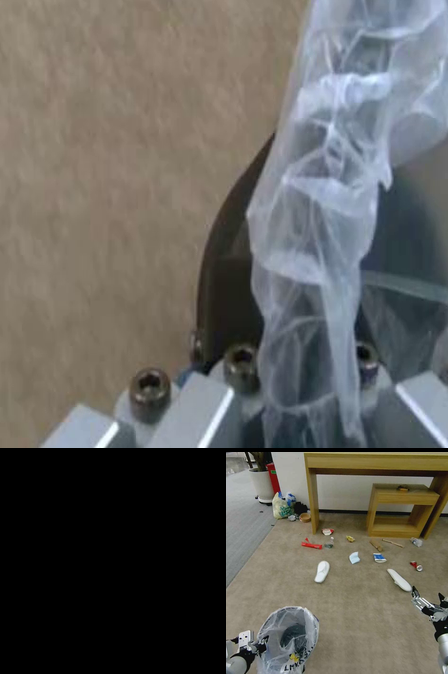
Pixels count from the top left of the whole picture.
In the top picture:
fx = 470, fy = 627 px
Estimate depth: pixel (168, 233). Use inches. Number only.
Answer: 16.4
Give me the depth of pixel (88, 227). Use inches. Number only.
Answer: 15.9
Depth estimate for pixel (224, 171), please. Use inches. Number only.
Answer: 17.5
